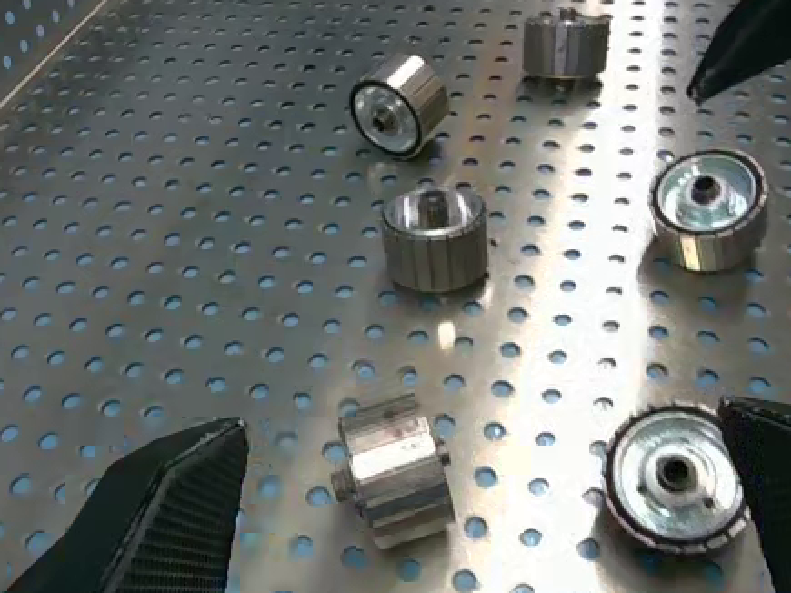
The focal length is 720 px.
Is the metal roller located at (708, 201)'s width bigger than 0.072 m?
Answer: No.
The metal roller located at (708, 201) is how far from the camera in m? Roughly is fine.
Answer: 0.25
